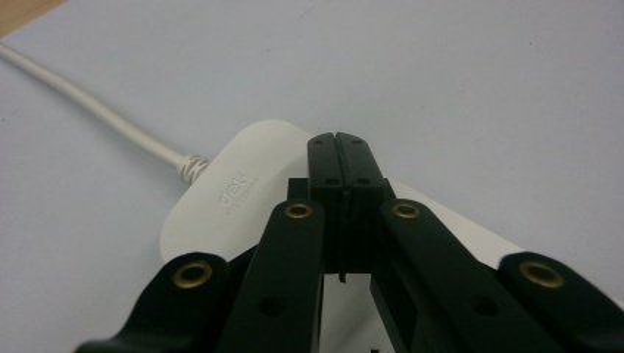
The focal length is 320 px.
The range from the camera to the spot at pixel (517, 16) is 18 centimeters.
The range from the camera to the spot at pixel (77, 19) is 20 centimeters.
The range from the camera to the spot at pixel (94, 119) is 17 centimeters.
The range from the camera to the spot at pixel (267, 184) is 11 centimeters.
The range from the camera to the spot at pixel (169, 99) is 17 centimeters.
The range from the camera to the spot at pixel (125, 275) is 13 centimeters.
The camera depth at the spot at pixel (476, 68) is 17 centimeters.
Going straight from the spot at pixel (267, 184) to the spot at pixel (77, 19) covers 19 centimeters.
